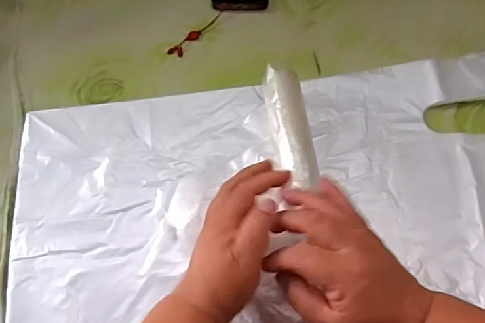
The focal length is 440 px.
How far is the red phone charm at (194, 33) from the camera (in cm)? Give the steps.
Edge pixels: (169, 55), (221, 13)
Actual size ≈ 8.9 cm
Apparent size = √((221 - 169)² + (55 - 13)²) = 67 px
Depth = focal length × actual size / apparent size = 440 × 8.9 / 67 = 58.4 cm
